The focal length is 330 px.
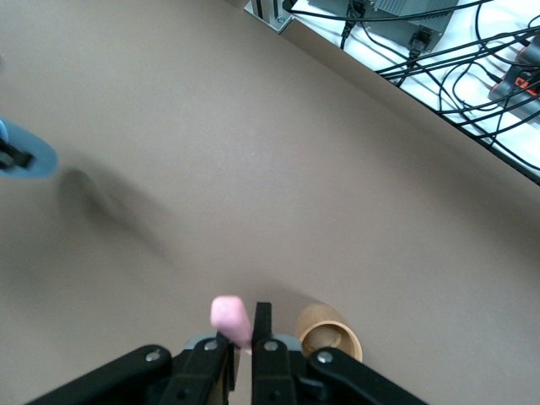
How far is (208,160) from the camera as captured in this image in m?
0.554

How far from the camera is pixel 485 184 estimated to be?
515mm

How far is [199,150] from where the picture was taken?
1.827 feet

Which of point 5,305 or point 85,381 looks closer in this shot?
point 85,381

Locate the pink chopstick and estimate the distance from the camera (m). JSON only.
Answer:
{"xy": [229, 318], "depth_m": 0.127}

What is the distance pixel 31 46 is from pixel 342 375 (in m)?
0.769

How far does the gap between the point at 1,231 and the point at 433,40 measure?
0.806 meters

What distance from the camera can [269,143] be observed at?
0.549 m

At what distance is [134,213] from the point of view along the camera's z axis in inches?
21.77

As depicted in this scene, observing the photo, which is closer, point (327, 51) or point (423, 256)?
point (423, 256)

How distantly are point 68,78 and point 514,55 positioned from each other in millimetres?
761

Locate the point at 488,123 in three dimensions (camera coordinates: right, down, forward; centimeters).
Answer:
(34.3, -12.7, 51.3)

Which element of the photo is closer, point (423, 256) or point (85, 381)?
point (85, 381)

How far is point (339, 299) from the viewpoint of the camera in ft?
1.685

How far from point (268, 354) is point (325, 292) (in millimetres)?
422

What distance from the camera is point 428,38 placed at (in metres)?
0.534

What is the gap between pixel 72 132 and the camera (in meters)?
0.578

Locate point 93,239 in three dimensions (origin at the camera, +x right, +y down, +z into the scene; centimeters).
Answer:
(-30.5, 6.0, 55.3)
